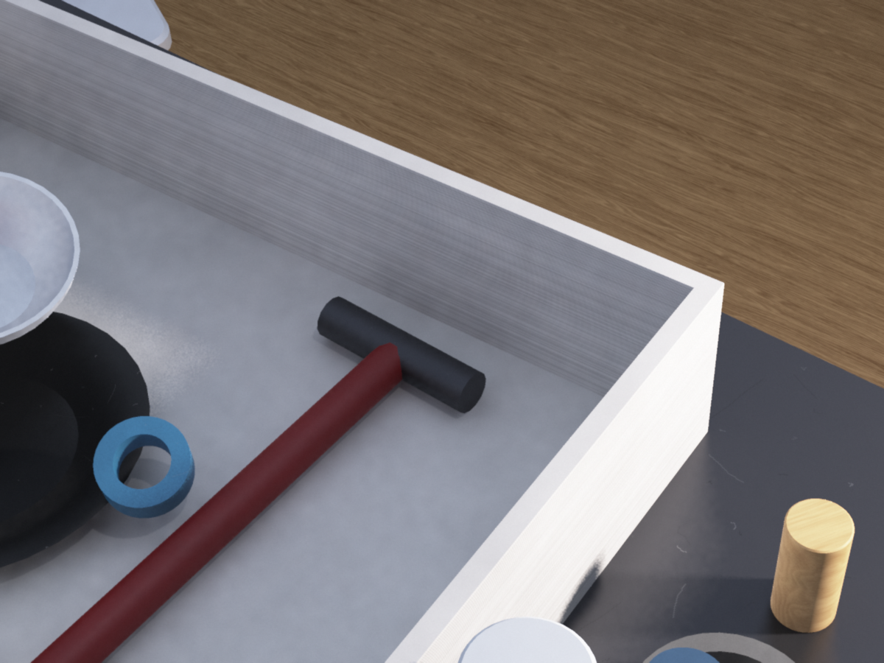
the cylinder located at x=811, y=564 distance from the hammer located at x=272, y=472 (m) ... 0.30
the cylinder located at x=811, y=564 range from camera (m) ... 0.80
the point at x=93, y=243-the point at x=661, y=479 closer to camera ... point at x=661, y=479
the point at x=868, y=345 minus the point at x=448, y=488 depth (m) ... 1.34
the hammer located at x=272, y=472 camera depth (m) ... 0.90
